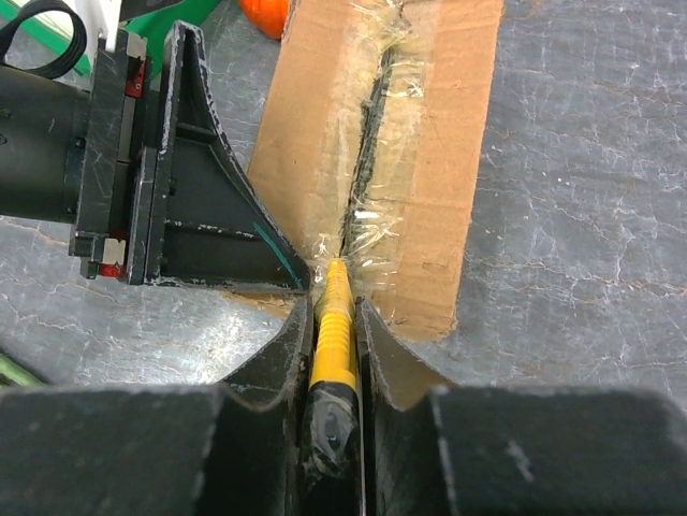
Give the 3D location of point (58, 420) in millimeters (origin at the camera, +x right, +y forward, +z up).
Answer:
(-22, 32, -13)

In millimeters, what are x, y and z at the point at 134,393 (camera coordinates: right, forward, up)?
(-17, 34, -11)

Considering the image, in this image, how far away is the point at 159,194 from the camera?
0.494 ft

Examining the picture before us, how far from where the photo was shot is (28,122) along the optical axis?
5.72 inches

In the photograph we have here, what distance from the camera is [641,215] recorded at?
34.1 centimetres

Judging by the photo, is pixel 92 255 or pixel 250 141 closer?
pixel 92 255

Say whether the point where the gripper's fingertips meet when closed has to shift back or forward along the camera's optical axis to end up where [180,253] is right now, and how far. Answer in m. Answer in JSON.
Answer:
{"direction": "forward", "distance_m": 0.019}

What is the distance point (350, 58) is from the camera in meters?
0.230

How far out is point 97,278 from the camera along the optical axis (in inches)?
13.45

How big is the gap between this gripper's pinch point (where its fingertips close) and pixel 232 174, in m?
0.075

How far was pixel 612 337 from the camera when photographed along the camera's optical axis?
32.2 cm

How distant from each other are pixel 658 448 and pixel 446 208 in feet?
0.599

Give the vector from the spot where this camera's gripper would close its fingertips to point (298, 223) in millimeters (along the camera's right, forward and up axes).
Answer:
(-19, 60, 36)

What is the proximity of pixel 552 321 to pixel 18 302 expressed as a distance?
1.411 ft

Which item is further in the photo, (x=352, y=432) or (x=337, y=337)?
(x=337, y=337)

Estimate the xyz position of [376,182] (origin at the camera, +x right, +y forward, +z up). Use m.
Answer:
(0.018, 0.216, 0.039)

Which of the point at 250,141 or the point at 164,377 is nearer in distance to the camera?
the point at 164,377

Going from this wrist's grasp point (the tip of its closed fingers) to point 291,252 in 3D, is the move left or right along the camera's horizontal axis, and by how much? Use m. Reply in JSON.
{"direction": "left", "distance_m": 0.021}

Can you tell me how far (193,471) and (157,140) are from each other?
149 millimetres

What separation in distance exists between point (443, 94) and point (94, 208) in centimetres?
17.3

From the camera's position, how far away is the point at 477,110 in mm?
215

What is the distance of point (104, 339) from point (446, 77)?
313 mm

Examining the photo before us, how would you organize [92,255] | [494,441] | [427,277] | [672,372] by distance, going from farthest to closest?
[672,372], [427,277], [92,255], [494,441]

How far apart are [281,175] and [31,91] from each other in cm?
10.4

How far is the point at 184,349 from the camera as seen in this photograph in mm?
329

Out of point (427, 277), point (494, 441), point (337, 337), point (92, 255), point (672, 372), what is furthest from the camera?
point (672, 372)

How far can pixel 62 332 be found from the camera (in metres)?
0.334
